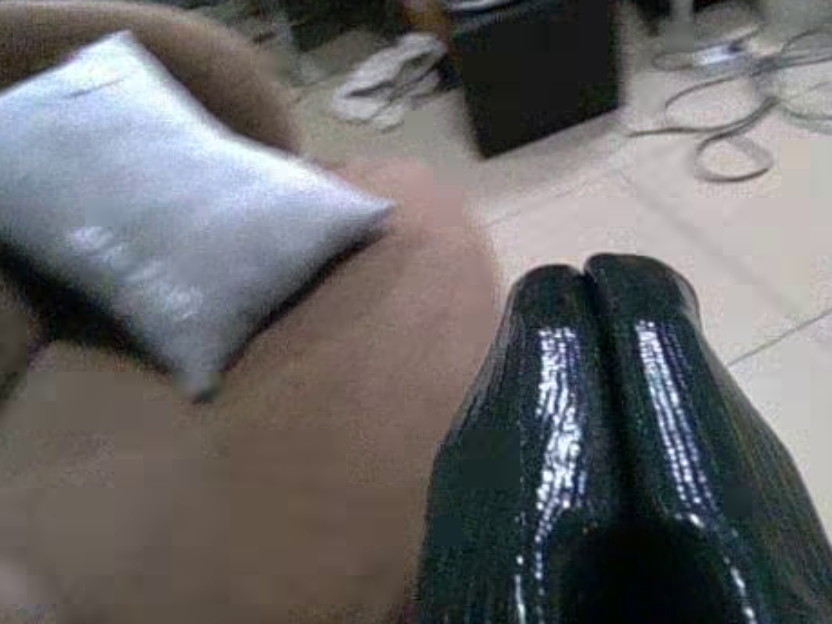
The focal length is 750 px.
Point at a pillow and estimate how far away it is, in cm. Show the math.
Position in the image: (91, 167)
Endpoints: (74, 287), (209, 114)
Size in the image = √((209 − 74)² + (287 − 114)²) = 219 px
True size ≈ 22.6 cm
Depth = focal length × true size / size in the image = 750 × 22.6 / 219 = 77.4 cm
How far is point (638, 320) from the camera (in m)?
0.08
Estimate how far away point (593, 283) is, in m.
0.09
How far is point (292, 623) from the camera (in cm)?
53.0
